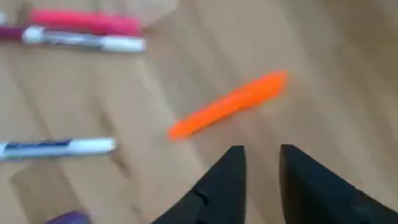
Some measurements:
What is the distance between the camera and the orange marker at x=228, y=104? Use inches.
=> roughly 9.2in
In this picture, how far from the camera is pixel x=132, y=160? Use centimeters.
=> roughly 25.2cm
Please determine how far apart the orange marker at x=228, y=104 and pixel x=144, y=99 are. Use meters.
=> roughly 0.062m
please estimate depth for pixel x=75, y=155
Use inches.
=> roughly 10.3in
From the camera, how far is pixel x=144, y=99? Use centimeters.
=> roughly 25.5cm
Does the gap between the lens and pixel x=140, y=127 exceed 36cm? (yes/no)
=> no
